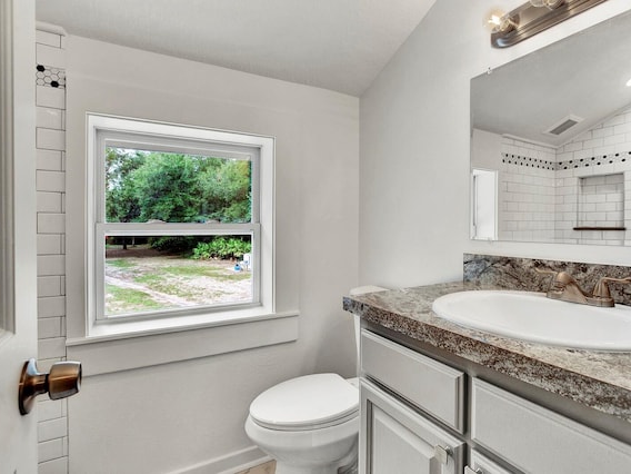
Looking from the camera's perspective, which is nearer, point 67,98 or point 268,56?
point 67,98

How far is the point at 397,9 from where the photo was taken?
5.04 ft

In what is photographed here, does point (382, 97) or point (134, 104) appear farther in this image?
point (382, 97)

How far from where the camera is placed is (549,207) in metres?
1.16

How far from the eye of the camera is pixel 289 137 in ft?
6.02

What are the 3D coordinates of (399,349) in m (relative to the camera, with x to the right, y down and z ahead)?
(0.22, 0.29, 0.91)

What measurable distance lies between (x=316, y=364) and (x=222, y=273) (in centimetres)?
72

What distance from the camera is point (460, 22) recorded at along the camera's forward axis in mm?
1420

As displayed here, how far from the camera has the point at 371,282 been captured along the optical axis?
196 cm

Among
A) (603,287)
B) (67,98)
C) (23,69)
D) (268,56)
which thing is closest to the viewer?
(23,69)

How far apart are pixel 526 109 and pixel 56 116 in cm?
178

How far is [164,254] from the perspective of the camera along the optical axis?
183 centimetres

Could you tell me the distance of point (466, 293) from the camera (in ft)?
3.56

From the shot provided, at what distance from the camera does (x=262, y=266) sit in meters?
1.94

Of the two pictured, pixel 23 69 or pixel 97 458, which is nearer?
pixel 23 69

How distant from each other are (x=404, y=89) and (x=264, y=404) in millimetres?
1563

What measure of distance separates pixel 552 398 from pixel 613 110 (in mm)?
887

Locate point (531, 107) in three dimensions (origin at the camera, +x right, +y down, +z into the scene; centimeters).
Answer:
(78, -46, 123)

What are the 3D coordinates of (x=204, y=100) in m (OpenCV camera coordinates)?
(-0.51, -0.63, 1.64)

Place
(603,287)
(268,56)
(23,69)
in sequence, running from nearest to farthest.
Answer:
(23,69) → (603,287) → (268,56)

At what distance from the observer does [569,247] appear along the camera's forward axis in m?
1.10

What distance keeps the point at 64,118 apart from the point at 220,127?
0.60 metres

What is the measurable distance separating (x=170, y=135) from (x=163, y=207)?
36cm
